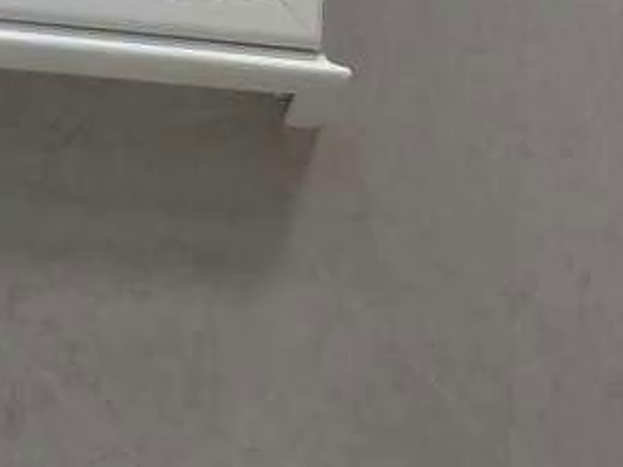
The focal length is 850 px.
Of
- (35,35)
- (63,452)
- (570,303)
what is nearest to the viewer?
(35,35)

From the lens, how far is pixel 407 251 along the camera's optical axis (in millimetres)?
669

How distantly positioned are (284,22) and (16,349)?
305 mm

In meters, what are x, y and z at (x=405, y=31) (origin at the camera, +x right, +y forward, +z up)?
(0.075, 0.688, 0.160)

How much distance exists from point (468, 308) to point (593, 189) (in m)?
0.146

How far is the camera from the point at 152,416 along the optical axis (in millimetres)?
629

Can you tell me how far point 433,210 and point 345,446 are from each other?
0.199m

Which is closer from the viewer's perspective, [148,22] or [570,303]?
[148,22]

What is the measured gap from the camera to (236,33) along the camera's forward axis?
0.558m

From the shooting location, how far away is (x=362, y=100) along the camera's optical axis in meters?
0.678

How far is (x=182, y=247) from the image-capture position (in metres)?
0.646

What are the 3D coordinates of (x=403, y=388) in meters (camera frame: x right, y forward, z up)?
(0.072, 0.658, -0.122)

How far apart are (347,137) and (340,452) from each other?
9.72 inches

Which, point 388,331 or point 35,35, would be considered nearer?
point 35,35

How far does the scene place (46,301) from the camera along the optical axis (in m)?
0.628

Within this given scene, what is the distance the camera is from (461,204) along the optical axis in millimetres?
680

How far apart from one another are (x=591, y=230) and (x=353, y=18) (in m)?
0.258

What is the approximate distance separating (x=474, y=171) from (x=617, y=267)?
0.143 m

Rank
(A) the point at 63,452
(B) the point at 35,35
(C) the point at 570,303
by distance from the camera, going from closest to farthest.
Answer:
1. (B) the point at 35,35
2. (A) the point at 63,452
3. (C) the point at 570,303

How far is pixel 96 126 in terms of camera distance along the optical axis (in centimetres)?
64.7

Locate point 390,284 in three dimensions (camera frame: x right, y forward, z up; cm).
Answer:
(6.2, 66.5, -4.1)

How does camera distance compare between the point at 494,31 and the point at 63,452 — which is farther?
the point at 494,31

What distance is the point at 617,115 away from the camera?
2.316 feet
